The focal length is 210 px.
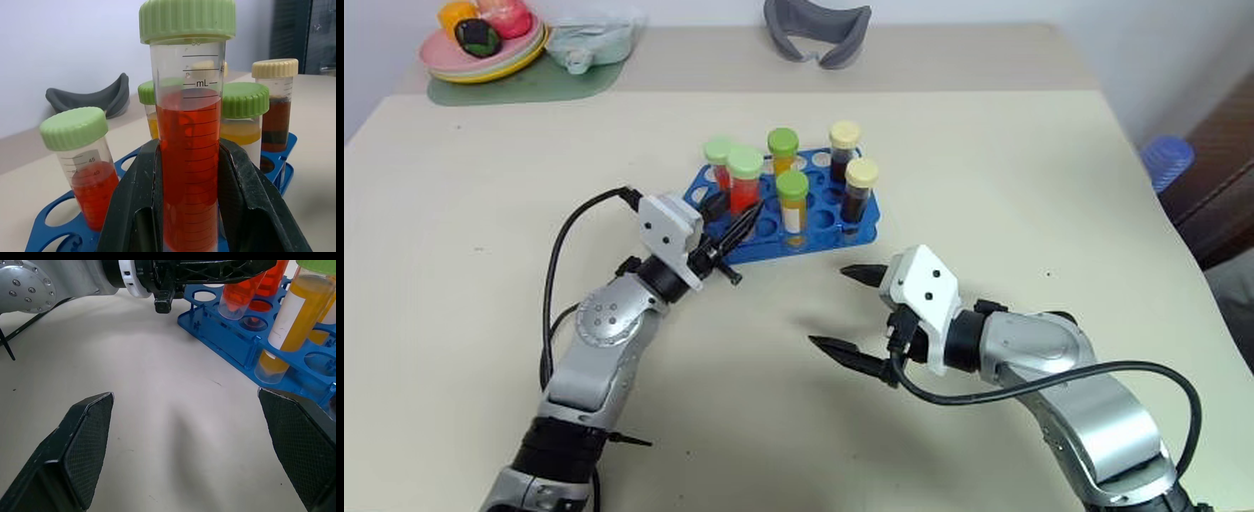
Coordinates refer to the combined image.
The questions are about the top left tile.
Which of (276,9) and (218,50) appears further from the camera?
(276,9)

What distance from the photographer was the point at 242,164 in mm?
71

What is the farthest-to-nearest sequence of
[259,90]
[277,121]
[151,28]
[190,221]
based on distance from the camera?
[277,121] → [259,90] → [190,221] → [151,28]

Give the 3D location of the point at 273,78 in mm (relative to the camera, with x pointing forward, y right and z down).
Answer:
(158, 82, -37)

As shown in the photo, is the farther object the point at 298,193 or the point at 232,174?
the point at 298,193

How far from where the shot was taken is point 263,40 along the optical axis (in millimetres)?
928

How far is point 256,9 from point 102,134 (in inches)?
38.12

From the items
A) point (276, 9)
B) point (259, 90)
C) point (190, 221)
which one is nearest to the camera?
point (190, 221)

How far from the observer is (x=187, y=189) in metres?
0.08

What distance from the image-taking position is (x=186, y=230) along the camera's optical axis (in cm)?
9.0

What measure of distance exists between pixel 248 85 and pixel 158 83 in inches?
2.78

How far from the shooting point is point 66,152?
0.11 meters

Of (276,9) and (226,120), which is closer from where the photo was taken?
(226,120)

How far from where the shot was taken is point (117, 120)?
0.43m

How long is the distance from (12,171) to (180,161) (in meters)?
0.32

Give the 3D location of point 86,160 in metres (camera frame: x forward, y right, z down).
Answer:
(0.116, -0.045, 0.019)

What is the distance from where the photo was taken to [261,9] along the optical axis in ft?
2.85

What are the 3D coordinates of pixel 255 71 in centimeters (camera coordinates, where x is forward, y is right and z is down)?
(16.7, 7.2, -4.5)

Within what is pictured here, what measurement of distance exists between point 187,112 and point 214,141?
15 mm

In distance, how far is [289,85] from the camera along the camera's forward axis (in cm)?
16.0

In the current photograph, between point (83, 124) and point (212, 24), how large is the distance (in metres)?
0.08

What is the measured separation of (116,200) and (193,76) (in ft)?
0.15

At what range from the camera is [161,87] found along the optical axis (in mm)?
76
